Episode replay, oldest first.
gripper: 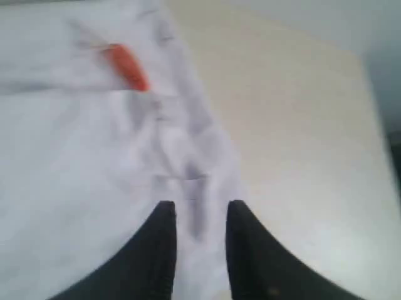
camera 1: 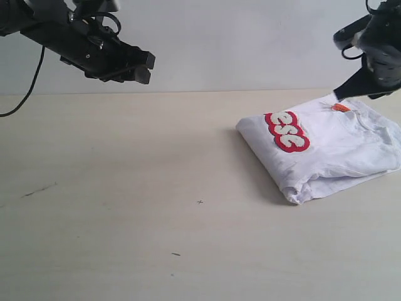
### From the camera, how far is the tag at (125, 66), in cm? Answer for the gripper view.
27.3

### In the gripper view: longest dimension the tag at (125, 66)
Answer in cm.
5.1

